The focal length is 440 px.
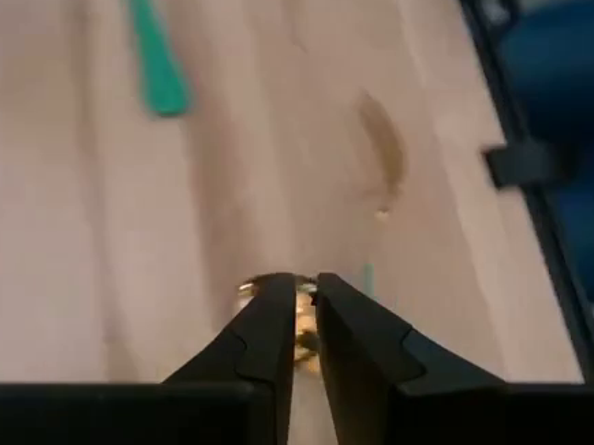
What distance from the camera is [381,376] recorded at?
0.07m

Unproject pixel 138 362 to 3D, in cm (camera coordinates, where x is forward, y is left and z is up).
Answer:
(19.0, 7.0, -6.1)

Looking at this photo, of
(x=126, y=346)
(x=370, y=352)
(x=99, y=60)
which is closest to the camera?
(x=370, y=352)

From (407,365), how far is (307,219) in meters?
0.16

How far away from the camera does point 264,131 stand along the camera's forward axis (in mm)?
233

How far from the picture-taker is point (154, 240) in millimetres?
205

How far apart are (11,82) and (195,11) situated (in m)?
0.10

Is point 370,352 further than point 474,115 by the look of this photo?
No

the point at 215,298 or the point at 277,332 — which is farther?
the point at 215,298

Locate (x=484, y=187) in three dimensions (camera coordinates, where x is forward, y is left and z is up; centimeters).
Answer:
(25.8, -10.6, 2.0)

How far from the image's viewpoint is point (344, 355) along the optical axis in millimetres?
82

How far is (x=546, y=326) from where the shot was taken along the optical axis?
24.4cm

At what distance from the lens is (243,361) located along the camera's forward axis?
0.208 feet

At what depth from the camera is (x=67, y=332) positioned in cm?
18.6

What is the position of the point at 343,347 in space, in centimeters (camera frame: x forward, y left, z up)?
(8.3, -0.8, -2.3)

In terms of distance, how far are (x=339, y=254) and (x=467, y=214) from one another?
0.08 m

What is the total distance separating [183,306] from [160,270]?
0.02m

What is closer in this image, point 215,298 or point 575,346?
point 215,298

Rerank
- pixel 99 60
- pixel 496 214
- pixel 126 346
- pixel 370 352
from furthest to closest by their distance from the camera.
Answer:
pixel 496 214 > pixel 99 60 > pixel 126 346 > pixel 370 352

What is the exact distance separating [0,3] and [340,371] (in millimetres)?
252

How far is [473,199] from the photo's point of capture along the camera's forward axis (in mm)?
254

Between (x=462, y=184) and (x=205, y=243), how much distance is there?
0.15 meters

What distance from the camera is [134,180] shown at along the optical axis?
210 millimetres
